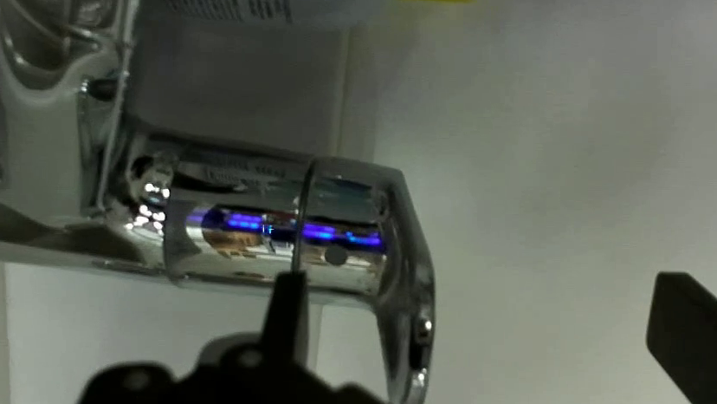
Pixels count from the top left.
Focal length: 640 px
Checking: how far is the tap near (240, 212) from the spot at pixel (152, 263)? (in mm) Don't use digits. thirty-six millimetres
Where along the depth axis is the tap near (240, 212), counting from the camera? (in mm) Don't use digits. two hundred twenty millimetres
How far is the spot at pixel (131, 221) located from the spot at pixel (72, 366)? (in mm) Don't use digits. one hundred sixty-three millimetres
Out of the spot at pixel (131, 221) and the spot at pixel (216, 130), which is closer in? the spot at pixel (131, 221)
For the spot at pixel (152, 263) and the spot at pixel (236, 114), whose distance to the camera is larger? the spot at pixel (236, 114)
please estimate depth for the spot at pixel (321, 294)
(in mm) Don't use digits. two hundred twenty-eight millimetres
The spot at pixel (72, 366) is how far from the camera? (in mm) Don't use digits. three hundred thirty-five millimetres
